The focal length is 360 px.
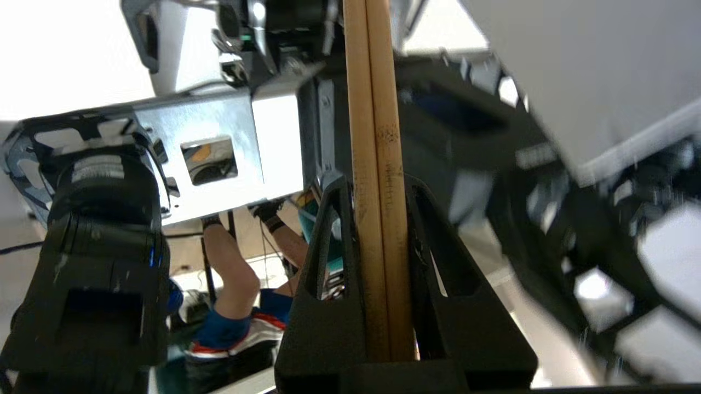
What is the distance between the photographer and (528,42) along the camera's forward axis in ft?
0.591

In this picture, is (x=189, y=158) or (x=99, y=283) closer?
(x=99, y=283)

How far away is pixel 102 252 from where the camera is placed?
10.50 inches

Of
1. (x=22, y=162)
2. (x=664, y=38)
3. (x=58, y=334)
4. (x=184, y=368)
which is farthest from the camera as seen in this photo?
(x=184, y=368)

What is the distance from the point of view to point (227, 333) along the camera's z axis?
3.984 ft

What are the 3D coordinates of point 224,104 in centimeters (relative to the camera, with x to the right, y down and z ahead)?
(-13.0, -10.4, 37.3)

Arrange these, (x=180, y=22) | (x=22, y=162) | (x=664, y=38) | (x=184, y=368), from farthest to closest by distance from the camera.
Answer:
(x=184, y=368)
(x=180, y=22)
(x=22, y=162)
(x=664, y=38)

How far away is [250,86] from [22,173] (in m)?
0.227

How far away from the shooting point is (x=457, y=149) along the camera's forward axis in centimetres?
28.9

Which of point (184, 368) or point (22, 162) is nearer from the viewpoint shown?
point (22, 162)

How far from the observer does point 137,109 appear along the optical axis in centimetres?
34.5

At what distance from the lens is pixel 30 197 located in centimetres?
34.3

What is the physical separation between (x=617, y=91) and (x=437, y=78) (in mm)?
261

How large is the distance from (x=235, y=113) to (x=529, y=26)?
0.296m

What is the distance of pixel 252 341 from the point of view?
51.19 inches

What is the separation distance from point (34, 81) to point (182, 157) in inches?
28.53

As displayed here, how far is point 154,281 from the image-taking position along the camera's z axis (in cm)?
27.5

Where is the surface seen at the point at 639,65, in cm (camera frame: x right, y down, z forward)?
(11.8, -5.6, 14.2)

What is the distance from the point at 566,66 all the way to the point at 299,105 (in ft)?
0.933

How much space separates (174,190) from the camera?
1.312 ft

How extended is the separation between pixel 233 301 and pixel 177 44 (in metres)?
0.870

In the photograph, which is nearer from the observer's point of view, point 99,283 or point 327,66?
point 99,283

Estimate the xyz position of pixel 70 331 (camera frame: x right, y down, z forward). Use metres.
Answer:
(-0.184, 0.085, 0.234)
